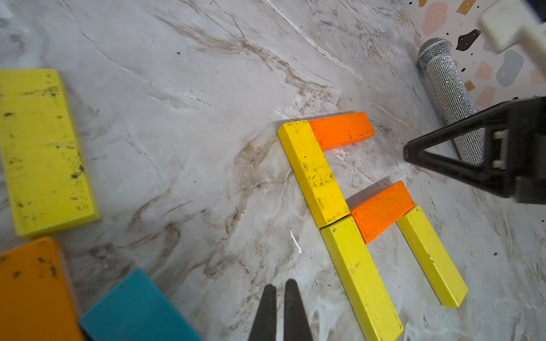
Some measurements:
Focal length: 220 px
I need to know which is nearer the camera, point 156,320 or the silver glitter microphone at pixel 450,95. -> point 156,320
